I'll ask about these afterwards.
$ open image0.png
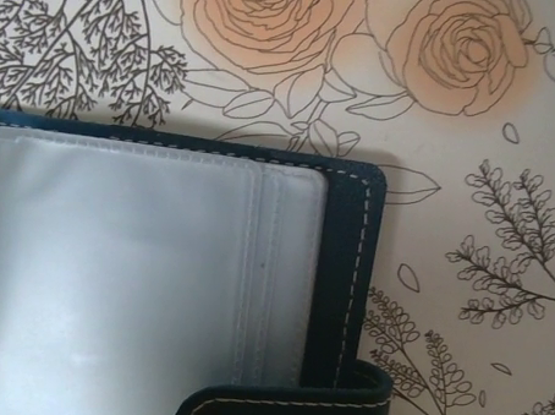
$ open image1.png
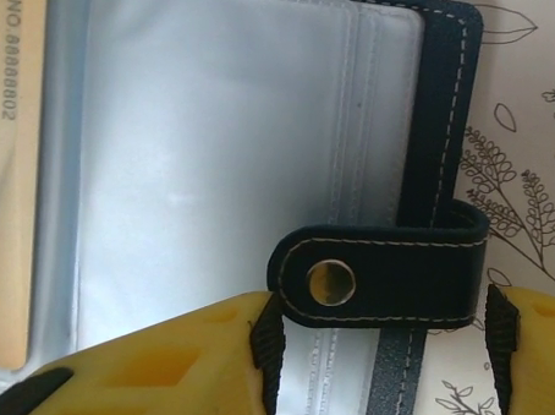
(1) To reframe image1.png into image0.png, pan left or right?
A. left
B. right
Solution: B.
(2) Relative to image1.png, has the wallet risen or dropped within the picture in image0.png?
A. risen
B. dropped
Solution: B.
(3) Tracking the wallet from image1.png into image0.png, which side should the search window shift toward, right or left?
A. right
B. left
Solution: B.
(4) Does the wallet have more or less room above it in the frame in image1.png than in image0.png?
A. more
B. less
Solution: B.
